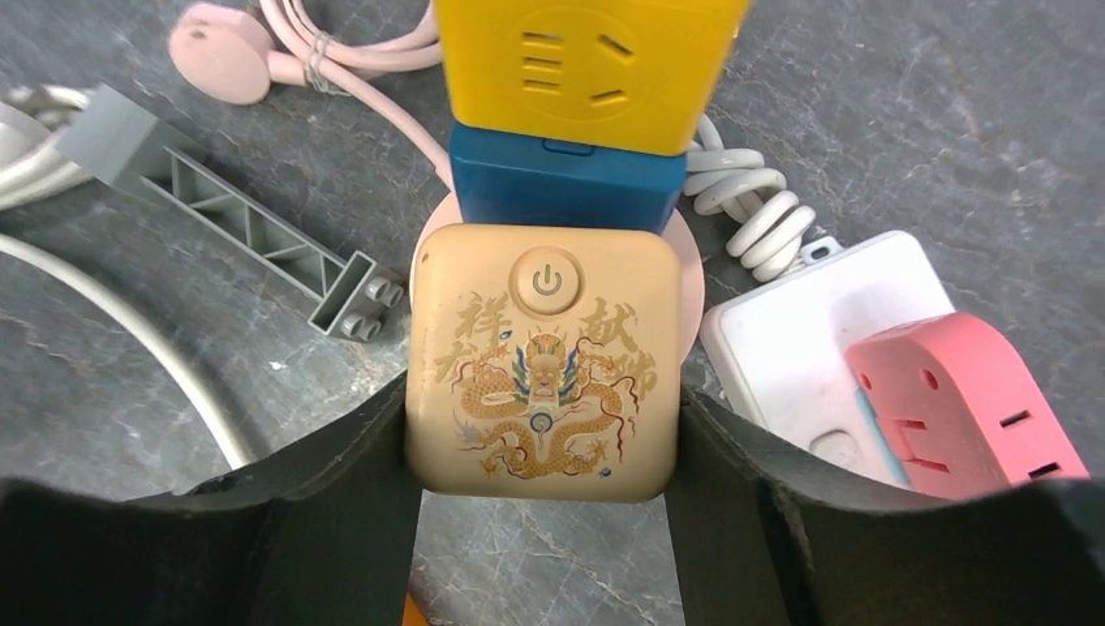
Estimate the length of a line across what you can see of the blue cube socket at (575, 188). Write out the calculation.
Actual size ≈ 5.3 cm
Edge pixels: (452, 171), (674, 203)
Size in pixels = √((674 − 452)² + (203 − 171)²) = 224 px
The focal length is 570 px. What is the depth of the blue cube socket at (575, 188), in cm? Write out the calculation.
Distance from the camera = focal length × actual size ÷ size in pixels = 570 × 5.3 ÷ 224 = 13.5 cm
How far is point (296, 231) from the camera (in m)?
0.217
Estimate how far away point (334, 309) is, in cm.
20.5
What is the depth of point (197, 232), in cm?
24.0
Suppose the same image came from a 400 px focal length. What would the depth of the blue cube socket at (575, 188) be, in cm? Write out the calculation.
Distance from the camera = focal length × actual size ÷ size in pixels = 400 × 5.3 ÷ 224 = 9.5 cm
